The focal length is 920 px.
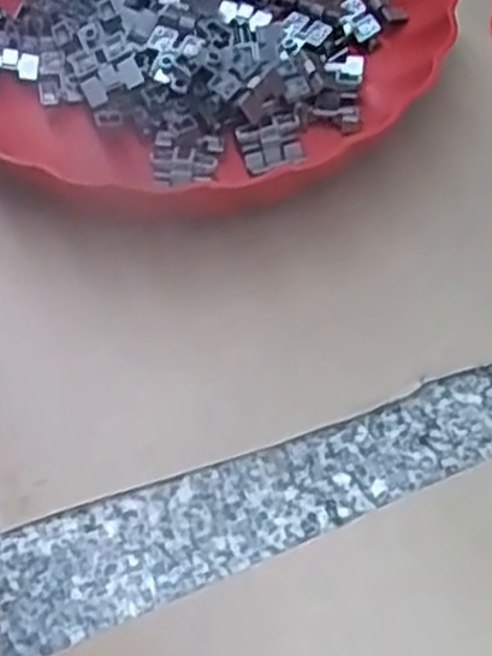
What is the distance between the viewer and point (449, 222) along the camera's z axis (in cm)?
39.8

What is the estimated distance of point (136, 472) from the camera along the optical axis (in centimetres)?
34.0

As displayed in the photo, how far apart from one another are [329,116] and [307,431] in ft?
0.523

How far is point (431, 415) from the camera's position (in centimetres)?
35.5

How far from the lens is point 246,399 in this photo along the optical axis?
1.161 feet

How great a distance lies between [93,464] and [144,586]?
0.161 ft

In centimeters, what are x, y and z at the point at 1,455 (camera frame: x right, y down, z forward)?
(-9.2, 4.8, 34.8)

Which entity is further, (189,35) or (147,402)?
(189,35)

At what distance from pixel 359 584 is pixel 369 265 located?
0.132 meters

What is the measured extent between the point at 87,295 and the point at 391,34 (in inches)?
8.02

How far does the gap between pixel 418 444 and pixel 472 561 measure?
0.046 meters

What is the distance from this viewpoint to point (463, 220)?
39.8 centimetres

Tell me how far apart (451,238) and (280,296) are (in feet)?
0.261

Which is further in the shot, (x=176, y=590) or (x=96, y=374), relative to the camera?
(x=96, y=374)

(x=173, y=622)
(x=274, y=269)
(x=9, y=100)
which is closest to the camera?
(x=173, y=622)

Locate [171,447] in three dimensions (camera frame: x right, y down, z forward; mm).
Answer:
(-28, 44, 345)

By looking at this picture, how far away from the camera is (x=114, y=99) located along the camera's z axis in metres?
0.418

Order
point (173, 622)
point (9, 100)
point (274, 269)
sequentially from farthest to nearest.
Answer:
1. point (9, 100)
2. point (274, 269)
3. point (173, 622)

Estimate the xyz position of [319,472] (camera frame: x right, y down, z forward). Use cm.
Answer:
(2.7, 5.3, 34.3)

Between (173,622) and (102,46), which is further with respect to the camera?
(102,46)

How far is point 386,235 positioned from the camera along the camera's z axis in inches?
15.46

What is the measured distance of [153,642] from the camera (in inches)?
12.19

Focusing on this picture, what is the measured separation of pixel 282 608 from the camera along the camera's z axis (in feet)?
1.034
